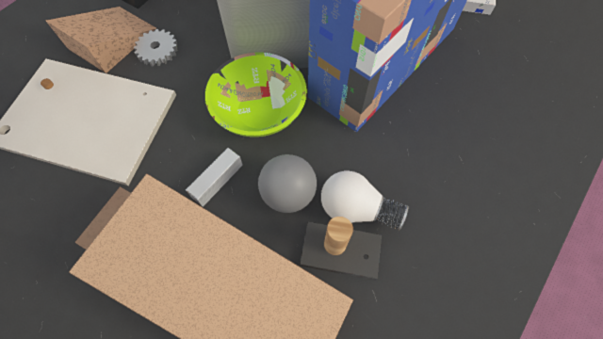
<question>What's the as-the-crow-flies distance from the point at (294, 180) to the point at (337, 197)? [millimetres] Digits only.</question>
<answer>42</answer>
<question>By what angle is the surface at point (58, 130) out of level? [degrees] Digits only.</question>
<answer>0</answer>
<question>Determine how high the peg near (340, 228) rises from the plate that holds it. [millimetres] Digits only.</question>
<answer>54</answer>
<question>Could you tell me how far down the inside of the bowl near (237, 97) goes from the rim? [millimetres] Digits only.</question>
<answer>35</answer>
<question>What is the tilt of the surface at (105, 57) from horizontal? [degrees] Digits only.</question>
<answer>90</answer>
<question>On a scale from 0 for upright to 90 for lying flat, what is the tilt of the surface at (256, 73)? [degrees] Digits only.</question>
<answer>38</answer>
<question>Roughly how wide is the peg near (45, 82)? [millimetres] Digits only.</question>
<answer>11</answer>
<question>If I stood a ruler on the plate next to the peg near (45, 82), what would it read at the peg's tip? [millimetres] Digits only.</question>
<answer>6</answer>
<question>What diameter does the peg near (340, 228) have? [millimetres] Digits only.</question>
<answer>21</answer>
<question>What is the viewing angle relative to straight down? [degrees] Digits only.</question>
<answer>25</answer>
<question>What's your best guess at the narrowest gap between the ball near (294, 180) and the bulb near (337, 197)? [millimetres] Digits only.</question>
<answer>6</answer>
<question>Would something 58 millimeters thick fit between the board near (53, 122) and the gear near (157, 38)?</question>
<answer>no</answer>
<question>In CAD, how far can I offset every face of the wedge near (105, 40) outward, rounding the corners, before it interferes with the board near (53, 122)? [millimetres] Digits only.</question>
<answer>5</answer>
